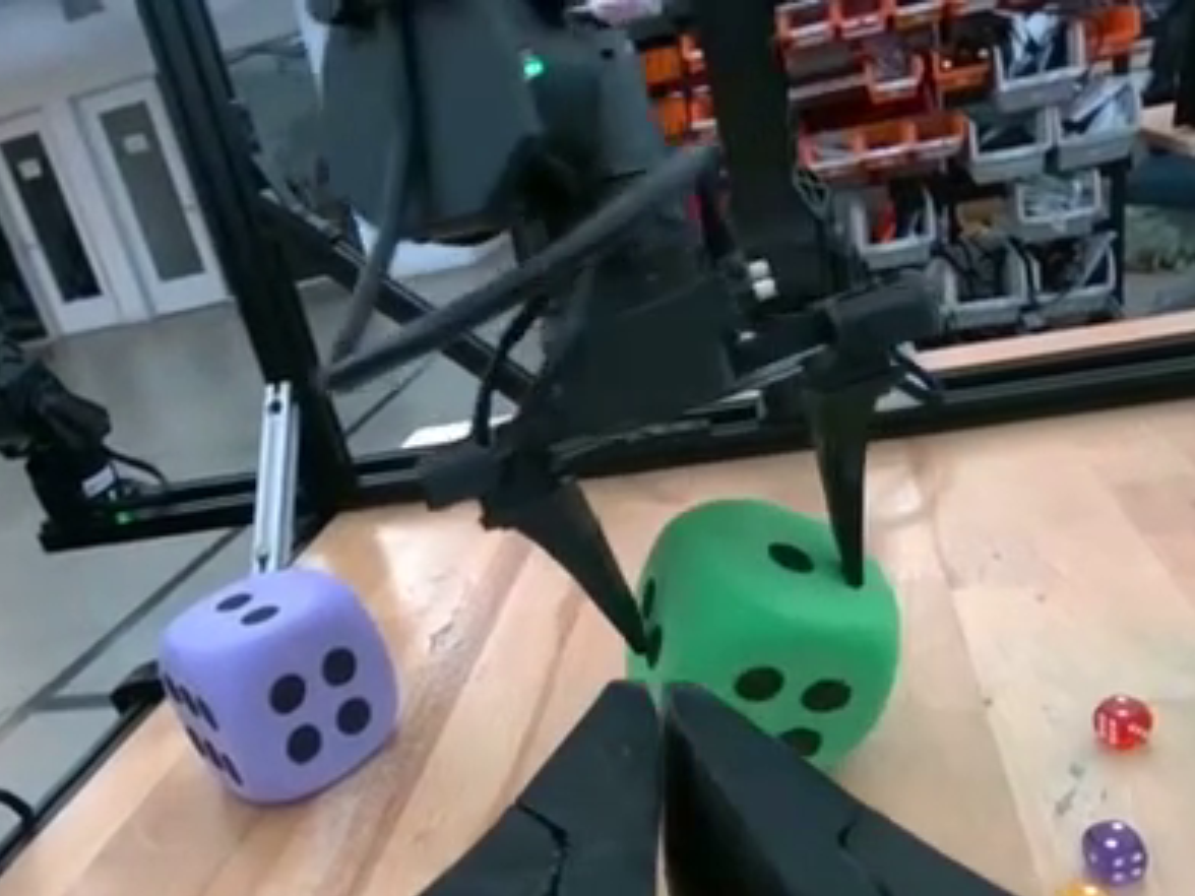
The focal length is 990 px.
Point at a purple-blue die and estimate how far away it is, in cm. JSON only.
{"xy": [275, 665], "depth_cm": 40.8}
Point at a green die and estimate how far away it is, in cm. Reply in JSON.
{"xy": [769, 635], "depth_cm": 33.5}
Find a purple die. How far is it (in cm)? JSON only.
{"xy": [1114, 842], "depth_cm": 30.7}
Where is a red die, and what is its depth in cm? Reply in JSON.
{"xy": [1120, 720], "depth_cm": 35.6}
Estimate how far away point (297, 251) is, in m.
0.682
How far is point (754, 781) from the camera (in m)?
0.078
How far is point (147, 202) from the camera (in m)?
4.394
